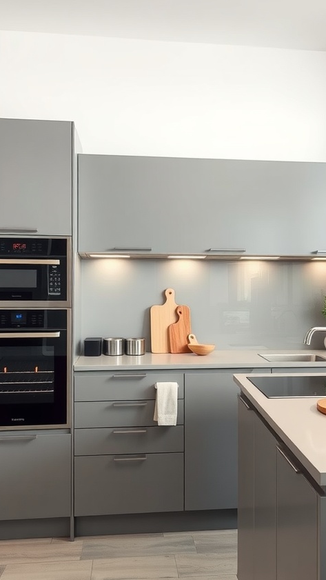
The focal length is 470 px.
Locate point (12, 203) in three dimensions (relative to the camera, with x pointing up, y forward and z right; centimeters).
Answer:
(48, 259, -83)

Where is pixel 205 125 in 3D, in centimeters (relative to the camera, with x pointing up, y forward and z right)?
(114, 329, 29)

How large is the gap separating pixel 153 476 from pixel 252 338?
3.95 ft

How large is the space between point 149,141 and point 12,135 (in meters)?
0.99

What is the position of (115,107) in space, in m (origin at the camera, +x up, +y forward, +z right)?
(1.23, 3.21, -0.32)

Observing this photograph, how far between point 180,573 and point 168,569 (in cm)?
7

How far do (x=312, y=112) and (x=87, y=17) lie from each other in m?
1.65

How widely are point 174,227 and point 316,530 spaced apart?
7.02 feet

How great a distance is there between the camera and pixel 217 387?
2693 millimetres

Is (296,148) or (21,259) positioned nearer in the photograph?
(21,259)

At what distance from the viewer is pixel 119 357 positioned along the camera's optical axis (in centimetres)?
292

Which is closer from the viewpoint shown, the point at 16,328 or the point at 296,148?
the point at 16,328

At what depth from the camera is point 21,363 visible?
8.51 ft

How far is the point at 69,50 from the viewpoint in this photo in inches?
124

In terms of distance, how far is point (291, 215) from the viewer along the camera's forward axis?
9.94 feet

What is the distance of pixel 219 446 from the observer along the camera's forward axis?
105 inches

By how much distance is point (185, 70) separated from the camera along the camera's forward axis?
3.28m

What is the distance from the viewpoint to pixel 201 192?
294 centimetres

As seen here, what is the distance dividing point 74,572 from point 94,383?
938 millimetres

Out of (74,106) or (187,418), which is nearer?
(187,418)

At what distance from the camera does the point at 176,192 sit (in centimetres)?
293
